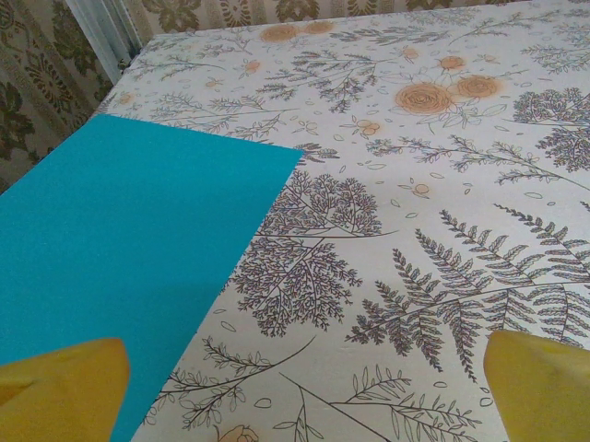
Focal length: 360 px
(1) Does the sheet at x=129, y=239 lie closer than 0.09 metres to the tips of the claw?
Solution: No
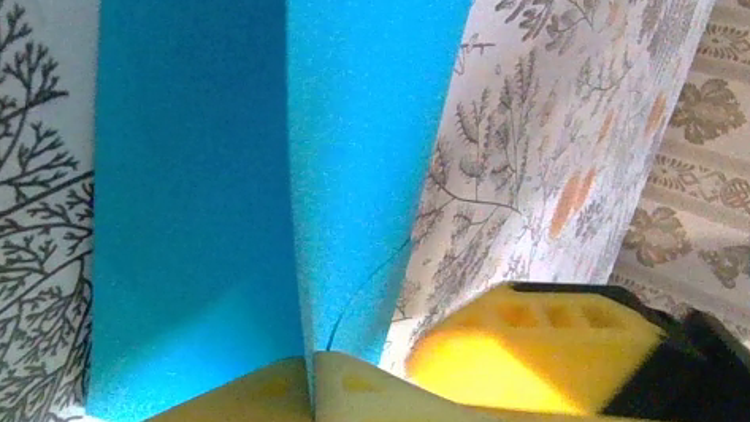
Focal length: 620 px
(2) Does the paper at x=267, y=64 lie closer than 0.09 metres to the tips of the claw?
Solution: Yes
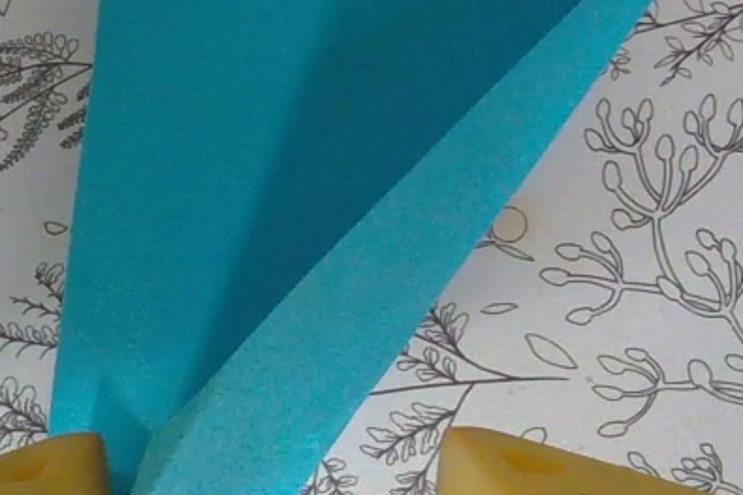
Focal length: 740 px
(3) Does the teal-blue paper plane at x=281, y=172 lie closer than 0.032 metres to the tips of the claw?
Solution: No
